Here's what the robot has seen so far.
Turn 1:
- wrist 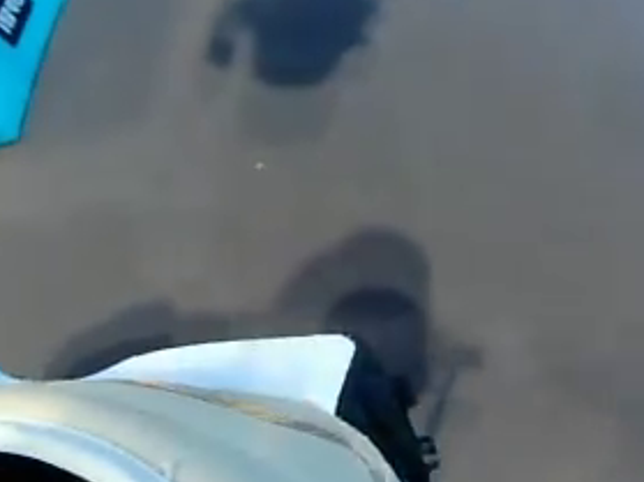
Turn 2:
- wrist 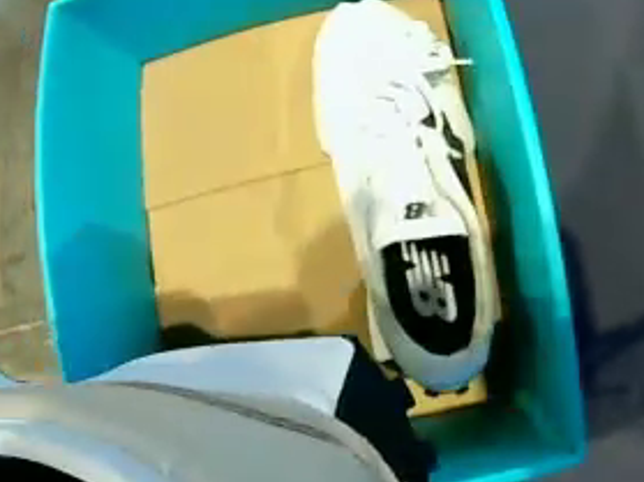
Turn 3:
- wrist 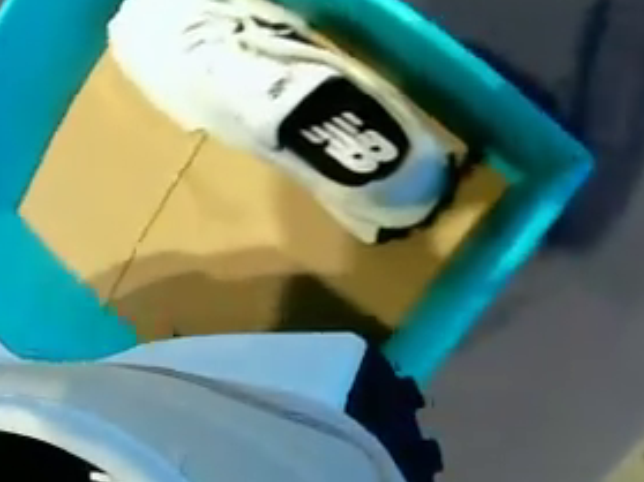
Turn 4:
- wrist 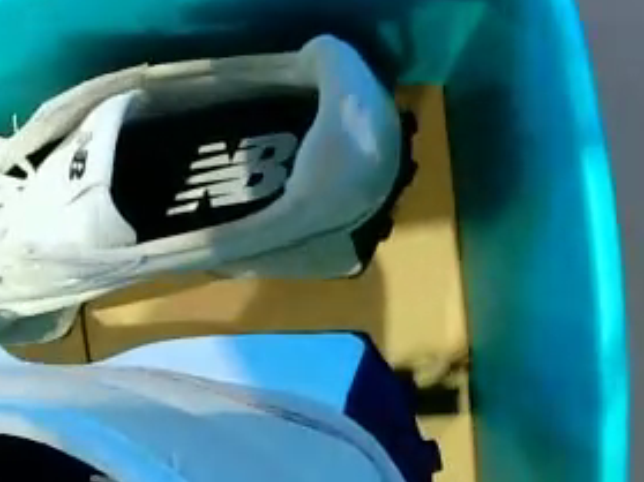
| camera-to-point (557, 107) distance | 12 cm |
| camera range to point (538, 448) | 15 cm |
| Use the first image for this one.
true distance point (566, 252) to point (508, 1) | 23 cm |
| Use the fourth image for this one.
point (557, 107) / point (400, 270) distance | 14 cm |
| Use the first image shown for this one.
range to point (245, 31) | 39 cm |
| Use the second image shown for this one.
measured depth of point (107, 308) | 33 cm |
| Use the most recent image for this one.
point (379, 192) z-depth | 18 cm |
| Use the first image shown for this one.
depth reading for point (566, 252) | 33 cm |
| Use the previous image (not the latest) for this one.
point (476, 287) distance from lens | 23 cm |
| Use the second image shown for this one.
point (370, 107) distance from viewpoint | 30 cm |
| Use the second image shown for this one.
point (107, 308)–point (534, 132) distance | 30 cm |
